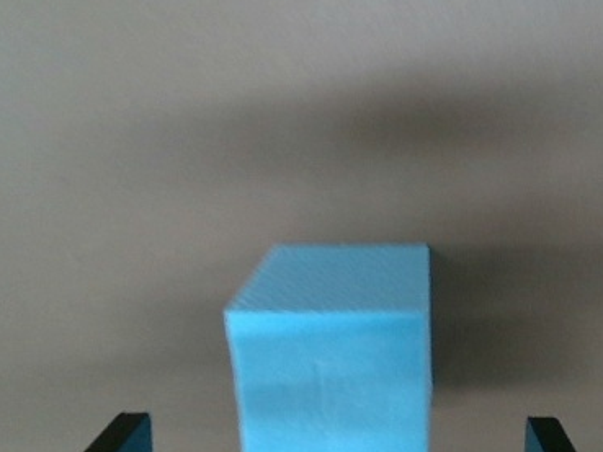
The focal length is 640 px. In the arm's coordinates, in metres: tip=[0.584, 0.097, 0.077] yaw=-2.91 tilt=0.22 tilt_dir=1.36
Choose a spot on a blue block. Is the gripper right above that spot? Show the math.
Blue block: at (330, 364)
Where the gripper would land: (353, 377)
Gap right in the picture ≈ -0.007 m
Gap up in the picture ≈ 0.004 m
Picture right, in the arm's axes = (cos(yaw), sin(yaw)) = (cos(-2.91), sin(-2.91)) = (-0.973, -0.230)
Picture up, in the arm's axes = (-sin(yaw), cos(yaw)) = (0.230, -0.973)
Move = gap right × picture right + gap up × picture up = -0.007 × (-0.973, -0.230) + 0.004 × (0.230, -0.973) = (0.008, -0.002) m
New position = tip + move = (0.584, 0.097) + (0.008, -0.002) = (0.592, 0.095) m
Distance to move = √(0.008² + (-0.002)²) = 0.008 m
Lined up (within 0.02 m)? 0.008 < 0.02, so yes
